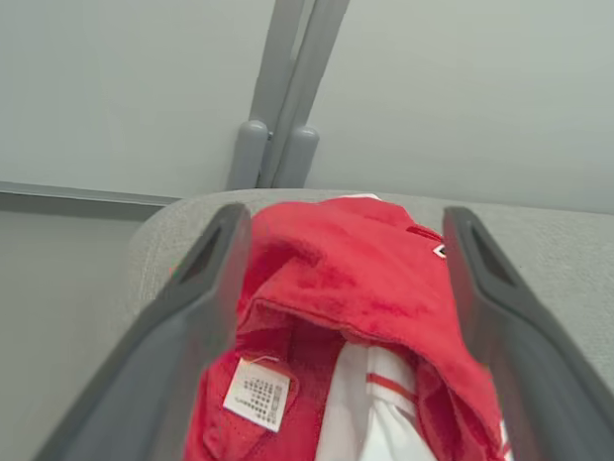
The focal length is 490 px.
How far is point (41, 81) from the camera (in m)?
0.560
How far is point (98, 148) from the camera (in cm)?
63.7
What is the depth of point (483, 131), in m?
0.726
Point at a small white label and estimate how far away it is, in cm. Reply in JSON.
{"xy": [257, 393], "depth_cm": 21.0}
